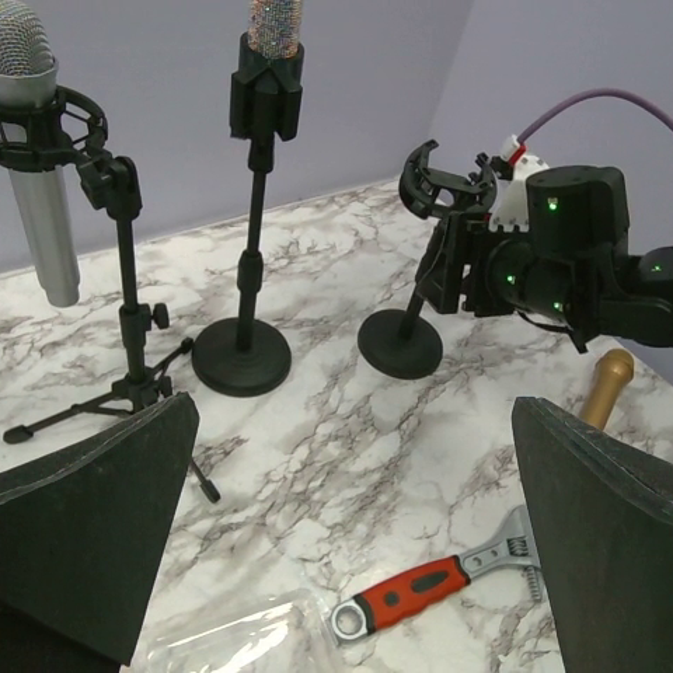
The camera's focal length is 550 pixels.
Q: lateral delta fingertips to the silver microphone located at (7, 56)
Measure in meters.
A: left: 0.212m
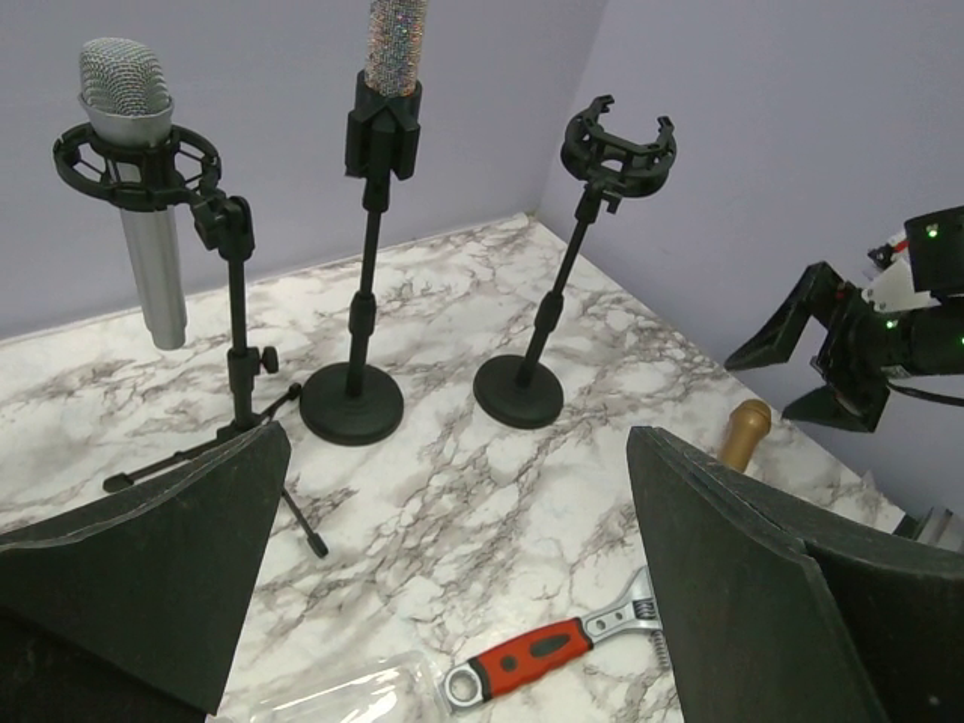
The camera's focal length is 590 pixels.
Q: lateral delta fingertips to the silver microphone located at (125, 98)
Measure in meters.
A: left: 0.203m
